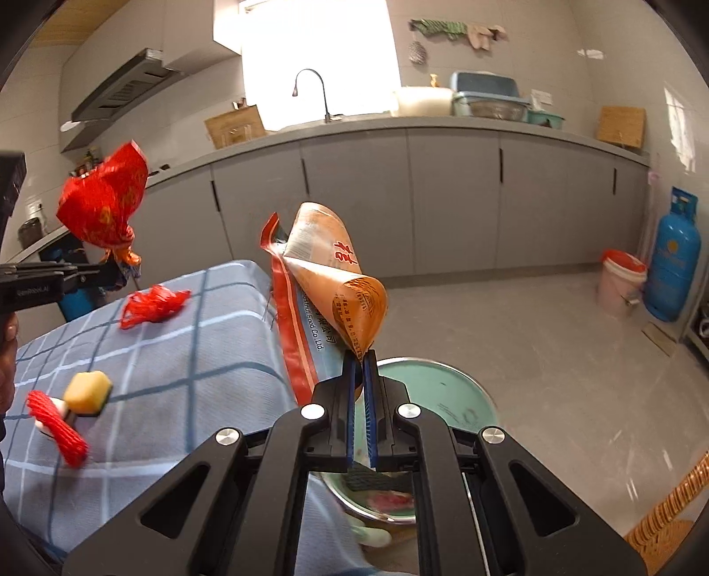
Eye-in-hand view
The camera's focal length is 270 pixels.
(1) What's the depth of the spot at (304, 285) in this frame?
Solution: approx. 4.6 inches
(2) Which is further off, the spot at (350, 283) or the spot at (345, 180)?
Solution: the spot at (345, 180)
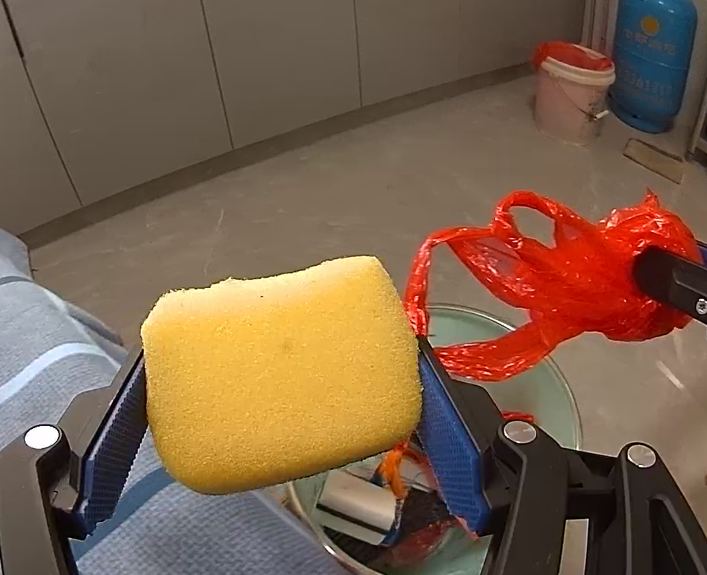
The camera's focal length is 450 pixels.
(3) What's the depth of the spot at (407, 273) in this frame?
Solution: approx. 37.0 inches
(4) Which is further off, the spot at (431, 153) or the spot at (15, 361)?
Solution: the spot at (431, 153)
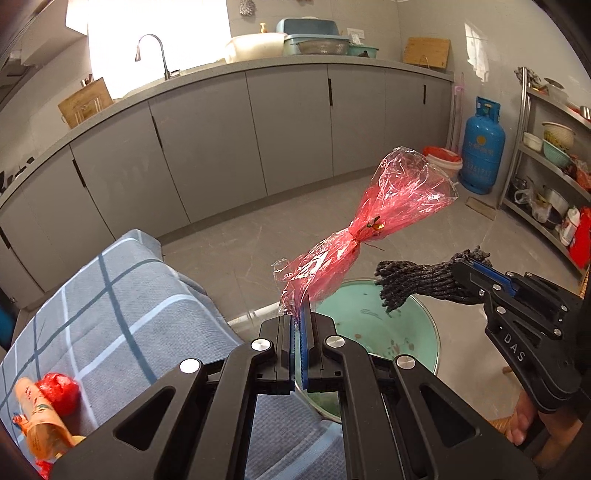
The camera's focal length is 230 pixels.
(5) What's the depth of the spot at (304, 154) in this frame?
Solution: approx. 44.0 inches
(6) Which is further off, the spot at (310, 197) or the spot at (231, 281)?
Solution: the spot at (310, 197)
